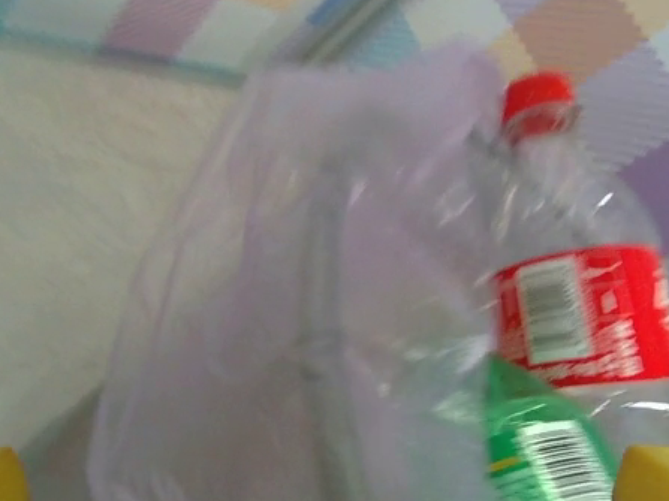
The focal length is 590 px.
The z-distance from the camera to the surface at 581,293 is 8 inches.
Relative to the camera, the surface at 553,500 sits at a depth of 5 inches.
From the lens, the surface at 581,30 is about 22 inches away.
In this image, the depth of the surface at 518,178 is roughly 9 inches.
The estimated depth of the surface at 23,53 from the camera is 18 inches.
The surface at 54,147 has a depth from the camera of 17 inches.
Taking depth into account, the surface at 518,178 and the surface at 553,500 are 5 inches apart.
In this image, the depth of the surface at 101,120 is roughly 19 inches.
